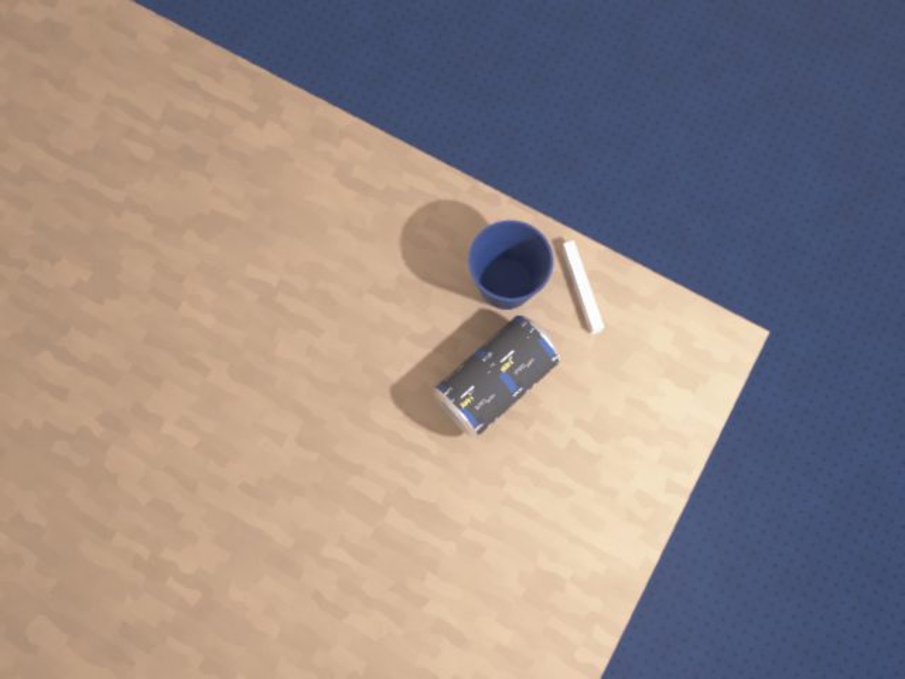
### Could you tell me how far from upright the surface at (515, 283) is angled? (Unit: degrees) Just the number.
90

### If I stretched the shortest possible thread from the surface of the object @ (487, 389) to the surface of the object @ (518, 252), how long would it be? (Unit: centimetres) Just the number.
1.1

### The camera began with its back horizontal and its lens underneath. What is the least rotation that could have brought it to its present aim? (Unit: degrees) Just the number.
13

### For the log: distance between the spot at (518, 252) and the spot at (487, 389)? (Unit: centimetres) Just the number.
16.6

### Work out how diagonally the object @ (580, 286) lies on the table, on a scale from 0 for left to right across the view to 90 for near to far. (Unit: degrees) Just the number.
73

